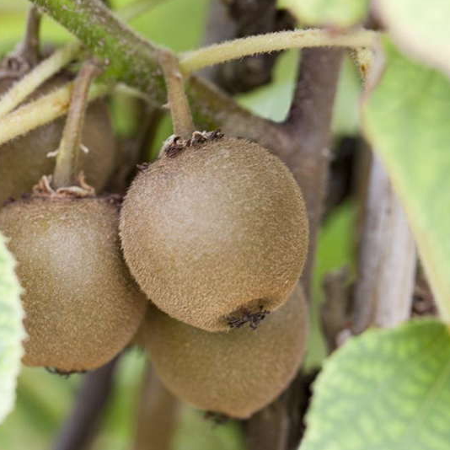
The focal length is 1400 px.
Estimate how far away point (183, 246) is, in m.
0.367
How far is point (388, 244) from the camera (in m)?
0.464
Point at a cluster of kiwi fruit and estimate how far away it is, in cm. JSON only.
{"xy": [76, 232], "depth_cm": 39.4}
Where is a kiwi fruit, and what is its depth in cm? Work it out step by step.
Pixel: (216, 231)
Endpoints: (189, 140), (243, 325)
Size in the image = √((243 − 189)² + (325 − 140)²) = 193 px
True size ≈ 5.1 cm
Distance from the camera = focal length × true size / size in the image = 1400 × 5.1 / 193 = 37.0 cm
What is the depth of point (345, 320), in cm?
46.7
